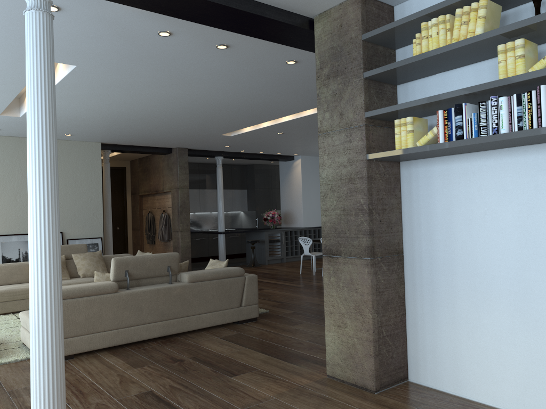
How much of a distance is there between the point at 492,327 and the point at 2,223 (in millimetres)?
8628

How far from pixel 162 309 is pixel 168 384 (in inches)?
57.0

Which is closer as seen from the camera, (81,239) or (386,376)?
(386,376)

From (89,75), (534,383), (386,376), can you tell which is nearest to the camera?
(534,383)

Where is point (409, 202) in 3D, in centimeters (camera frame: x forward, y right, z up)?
(371, 107, 2)

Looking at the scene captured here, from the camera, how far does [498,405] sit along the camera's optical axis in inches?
125

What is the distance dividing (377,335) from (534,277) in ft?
3.78

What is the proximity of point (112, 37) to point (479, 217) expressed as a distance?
342cm

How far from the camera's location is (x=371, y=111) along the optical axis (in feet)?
11.5

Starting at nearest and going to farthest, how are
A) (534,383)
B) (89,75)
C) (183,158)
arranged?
1. (534,383)
2. (89,75)
3. (183,158)

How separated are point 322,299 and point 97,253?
399 cm

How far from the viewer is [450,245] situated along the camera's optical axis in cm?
344

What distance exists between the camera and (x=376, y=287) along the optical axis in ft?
11.6

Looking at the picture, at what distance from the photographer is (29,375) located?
420cm

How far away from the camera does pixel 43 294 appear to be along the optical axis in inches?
108

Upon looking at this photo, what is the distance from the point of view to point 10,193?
8.92 meters

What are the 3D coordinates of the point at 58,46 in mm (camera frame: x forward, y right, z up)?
(4415, -2004, 1481)

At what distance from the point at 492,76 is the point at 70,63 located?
4.02m

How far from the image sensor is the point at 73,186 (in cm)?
963

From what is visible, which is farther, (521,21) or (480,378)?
(480,378)

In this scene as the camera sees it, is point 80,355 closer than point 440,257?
No

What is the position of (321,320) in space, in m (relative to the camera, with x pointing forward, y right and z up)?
(5.91, 0.60, -1.46)

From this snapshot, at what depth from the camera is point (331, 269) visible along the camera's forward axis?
3.83 meters
